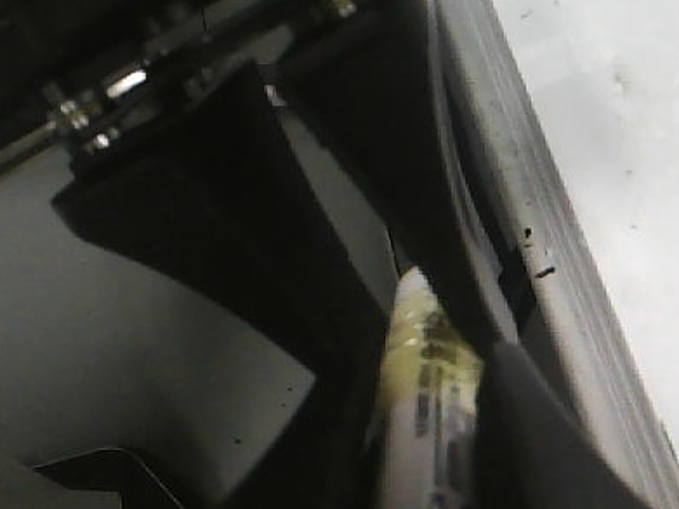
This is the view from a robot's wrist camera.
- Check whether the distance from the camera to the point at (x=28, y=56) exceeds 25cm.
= no
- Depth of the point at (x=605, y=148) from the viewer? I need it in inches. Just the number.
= 9.6
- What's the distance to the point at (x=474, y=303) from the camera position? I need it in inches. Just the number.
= 5.5
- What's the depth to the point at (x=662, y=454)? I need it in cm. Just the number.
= 21.6
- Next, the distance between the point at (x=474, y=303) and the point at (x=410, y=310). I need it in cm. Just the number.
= 1.1
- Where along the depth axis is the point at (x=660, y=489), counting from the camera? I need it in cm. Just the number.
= 21.4
